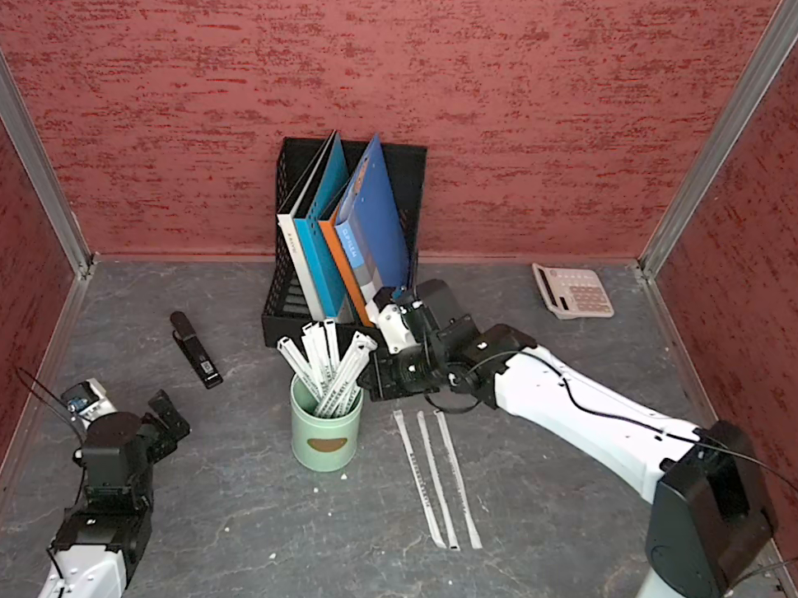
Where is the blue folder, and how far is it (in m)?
(376, 237), 1.018 m
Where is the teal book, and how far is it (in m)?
(310, 233), 0.879 m
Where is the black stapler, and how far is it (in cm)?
(184, 334), 106.5 cm
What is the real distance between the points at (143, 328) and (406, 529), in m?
0.598
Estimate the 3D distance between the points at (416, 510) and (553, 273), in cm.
56.1
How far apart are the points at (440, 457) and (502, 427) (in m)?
0.124
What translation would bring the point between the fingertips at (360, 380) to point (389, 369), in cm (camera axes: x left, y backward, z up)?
-3.4, 9.4, 2.5
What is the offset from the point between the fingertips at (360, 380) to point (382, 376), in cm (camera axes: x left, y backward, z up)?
-2.5, 10.4, 1.6
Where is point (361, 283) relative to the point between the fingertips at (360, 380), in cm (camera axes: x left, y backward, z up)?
-0.5, -8.2, 14.4
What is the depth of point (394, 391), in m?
0.763
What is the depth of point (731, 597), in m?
0.830
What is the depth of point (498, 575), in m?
0.845
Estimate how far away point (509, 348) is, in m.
0.619
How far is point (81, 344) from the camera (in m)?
1.123
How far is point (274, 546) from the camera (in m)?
0.870
